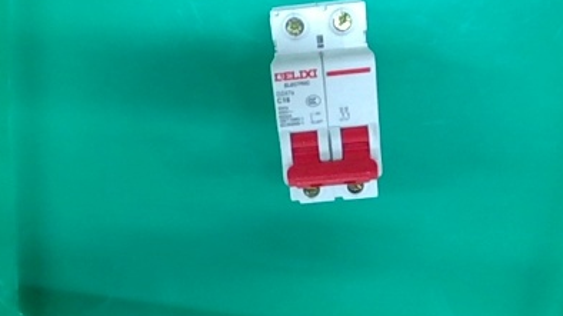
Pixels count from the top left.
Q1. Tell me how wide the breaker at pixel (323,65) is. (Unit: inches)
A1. 1.4

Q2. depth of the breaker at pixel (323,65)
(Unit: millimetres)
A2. 186

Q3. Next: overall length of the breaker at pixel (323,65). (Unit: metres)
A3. 0.076

